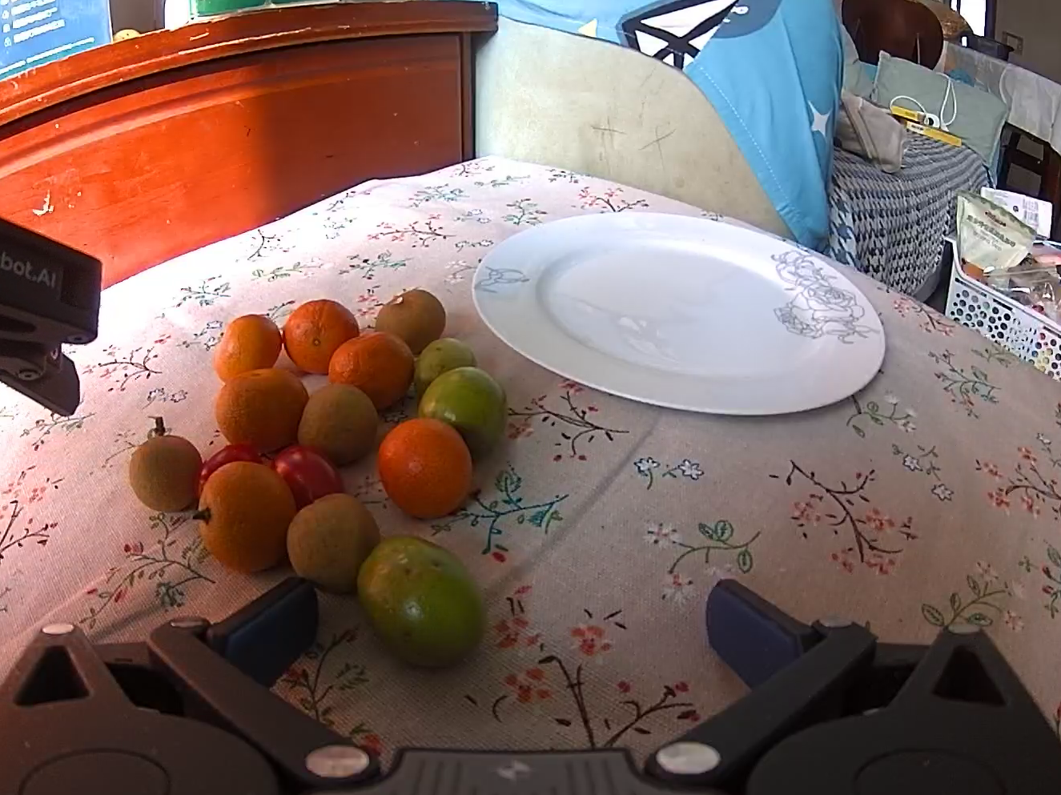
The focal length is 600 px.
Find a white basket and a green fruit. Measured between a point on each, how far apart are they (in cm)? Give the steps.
White basket: pixel (1010, 325), depth ≈ 83.2 cm
Green fruit: pixel (419, 596), depth ≈ 13.2 cm
Difference across the image ≈ 102.3 cm
Depth difference = 83.2 − 13.2 = 70.0 cm
Straight-line distance = √(difference across the image² + depth difference²) = √(102.3² + 70.0²) = 124.0 cm
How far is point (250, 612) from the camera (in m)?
0.102
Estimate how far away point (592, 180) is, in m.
0.434
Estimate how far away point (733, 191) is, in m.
0.374
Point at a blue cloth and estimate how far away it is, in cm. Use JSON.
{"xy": [744, 18], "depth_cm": 29.7}
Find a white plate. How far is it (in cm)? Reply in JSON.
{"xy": [664, 311], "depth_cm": 27.8}
